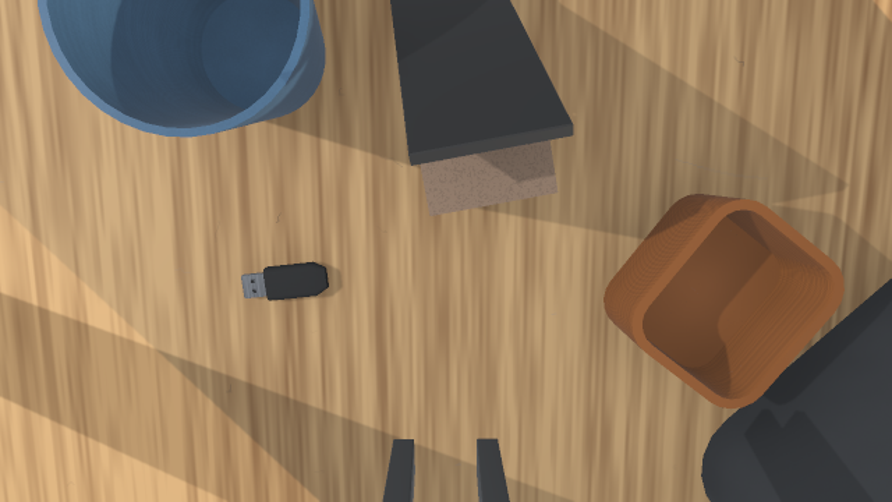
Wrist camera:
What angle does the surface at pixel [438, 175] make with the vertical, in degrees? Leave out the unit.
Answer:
90
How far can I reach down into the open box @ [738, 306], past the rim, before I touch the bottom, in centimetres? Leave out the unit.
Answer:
4.2
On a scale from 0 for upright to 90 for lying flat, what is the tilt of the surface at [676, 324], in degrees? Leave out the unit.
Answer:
90
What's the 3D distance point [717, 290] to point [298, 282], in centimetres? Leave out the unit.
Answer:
21.5
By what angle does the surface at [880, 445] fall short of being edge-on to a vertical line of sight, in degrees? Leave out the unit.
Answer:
0
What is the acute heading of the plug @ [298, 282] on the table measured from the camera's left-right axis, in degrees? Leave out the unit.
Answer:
6
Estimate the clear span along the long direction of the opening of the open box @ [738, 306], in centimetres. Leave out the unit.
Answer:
7.4
